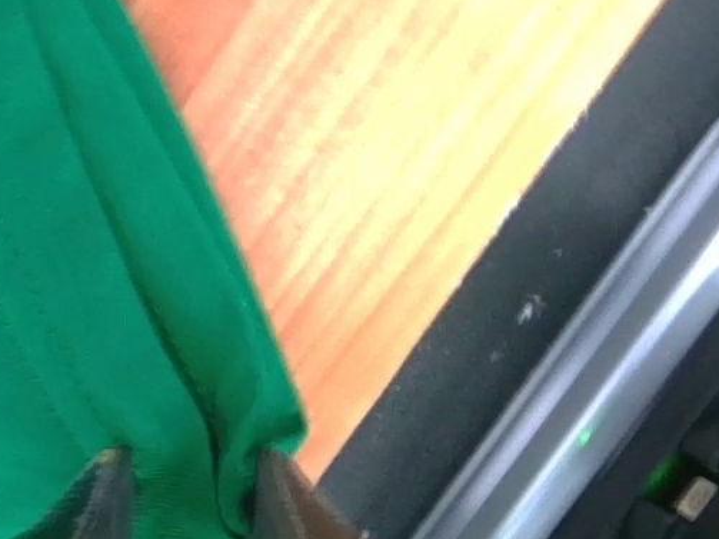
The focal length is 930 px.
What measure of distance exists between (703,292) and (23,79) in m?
0.130

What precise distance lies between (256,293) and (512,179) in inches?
1.98

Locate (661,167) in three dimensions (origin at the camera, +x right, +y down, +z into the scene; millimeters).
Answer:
(59, -20, 201)

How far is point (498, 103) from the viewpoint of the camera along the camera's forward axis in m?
0.164

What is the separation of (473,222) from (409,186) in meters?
0.014

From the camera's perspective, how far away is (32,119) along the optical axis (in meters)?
0.131

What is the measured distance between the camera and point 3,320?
0.132 metres

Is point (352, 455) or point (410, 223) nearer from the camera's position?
point (410, 223)

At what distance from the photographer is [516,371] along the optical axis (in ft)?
0.654

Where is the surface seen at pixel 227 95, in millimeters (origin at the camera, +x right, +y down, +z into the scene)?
(-21, -27, 145)

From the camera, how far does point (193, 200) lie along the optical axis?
0.456 feet

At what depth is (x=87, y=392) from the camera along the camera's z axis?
0.138 meters

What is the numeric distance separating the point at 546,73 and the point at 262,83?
0.164 ft

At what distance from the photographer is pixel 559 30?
166 millimetres

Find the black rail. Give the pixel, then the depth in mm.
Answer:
(602, 263), 202 mm

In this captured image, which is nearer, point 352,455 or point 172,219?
point 172,219

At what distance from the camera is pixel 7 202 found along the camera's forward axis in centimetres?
13.1

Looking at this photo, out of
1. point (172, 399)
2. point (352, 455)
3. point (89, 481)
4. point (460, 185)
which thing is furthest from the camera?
point (352, 455)
